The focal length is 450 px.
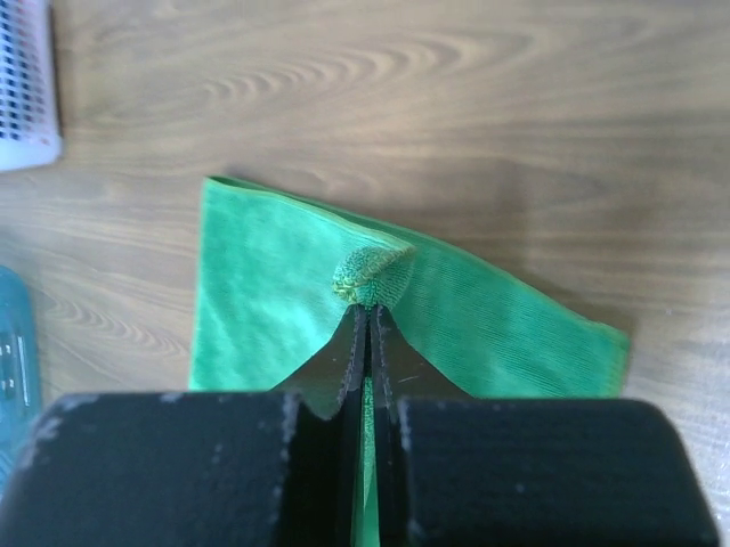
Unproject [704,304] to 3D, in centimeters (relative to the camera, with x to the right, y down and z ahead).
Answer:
(13.5, 1.7, 17.5)

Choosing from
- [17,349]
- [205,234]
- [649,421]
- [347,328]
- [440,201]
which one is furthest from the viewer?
[17,349]

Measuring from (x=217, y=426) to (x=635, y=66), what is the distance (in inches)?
8.41

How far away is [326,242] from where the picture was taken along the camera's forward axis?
11.04 inches

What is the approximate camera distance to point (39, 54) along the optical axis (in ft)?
1.516

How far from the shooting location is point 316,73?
0.914 ft

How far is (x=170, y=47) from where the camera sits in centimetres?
36.5

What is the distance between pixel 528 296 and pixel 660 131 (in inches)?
3.48

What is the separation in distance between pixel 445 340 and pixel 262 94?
20.8cm

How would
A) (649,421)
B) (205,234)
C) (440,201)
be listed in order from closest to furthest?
(649,421), (440,201), (205,234)

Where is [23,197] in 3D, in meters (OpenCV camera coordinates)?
(-0.458, -0.088, 0.573)

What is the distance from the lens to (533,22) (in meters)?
0.204

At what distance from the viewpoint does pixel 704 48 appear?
0.556 ft

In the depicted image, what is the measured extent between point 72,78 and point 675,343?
1.902ft

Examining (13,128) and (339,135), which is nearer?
(339,135)

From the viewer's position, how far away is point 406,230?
24.7 centimetres

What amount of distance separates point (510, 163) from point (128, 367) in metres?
0.436

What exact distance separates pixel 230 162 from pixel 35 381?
0.522 m

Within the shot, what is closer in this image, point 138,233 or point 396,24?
point 396,24

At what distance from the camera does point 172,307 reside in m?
0.397

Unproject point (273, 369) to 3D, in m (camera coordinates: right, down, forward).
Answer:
(-0.072, 0.077, 0.325)

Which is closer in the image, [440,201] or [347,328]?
[347,328]

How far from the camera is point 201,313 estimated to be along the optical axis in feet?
1.170
